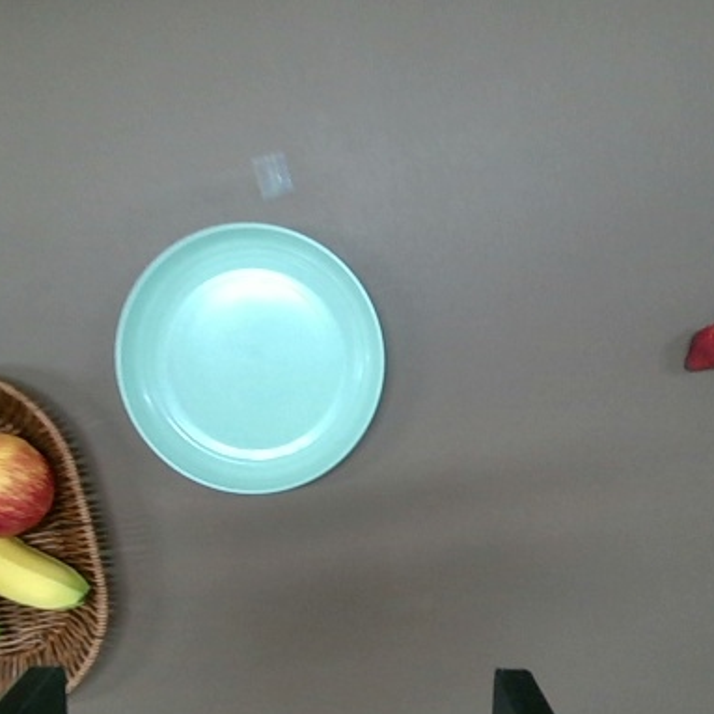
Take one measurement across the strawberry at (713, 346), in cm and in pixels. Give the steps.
Real size: about 3.4 cm
Endpoints: (713, 323), (713, 370)
Size in pixels = 370 - 323 = 47 px
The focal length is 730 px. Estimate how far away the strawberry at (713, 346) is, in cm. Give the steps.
Depth = focal length * real size / size in pixels = 730 * 3.4 / 47 = 52.8 cm
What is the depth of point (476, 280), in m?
0.538
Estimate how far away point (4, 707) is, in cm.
13.0
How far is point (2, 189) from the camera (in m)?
0.549
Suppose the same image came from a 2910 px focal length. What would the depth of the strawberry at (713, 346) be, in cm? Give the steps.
Depth = focal length * real size / size in pixels = 2910 * 3.4 / 47 = 210.5 cm
